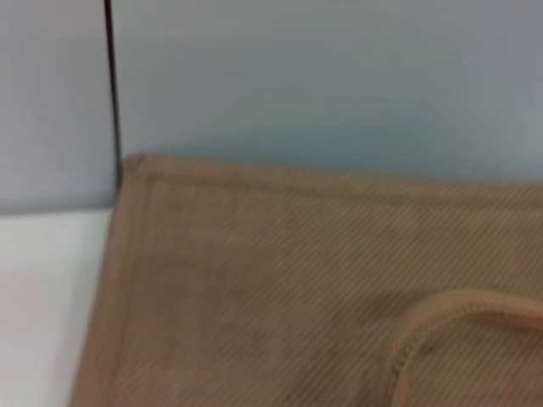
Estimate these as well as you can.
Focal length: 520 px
Tell me how far into the scene the spot at (x=275, y=94) sits, measured from the camera.
=> 32cm
please estimate depth for the spot at (x=263, y=102)
=> 33cm
distance camera the spot at (x=39, y=30)
=> 27cm
What is the true 3D distance from the spot at (x=317, y=128) to the spot at (x=275, y=94)?
=> 4cm
How far off is the spot at (x=263, y=102) from the spot at (x=134, y=53)?
=> 8cm
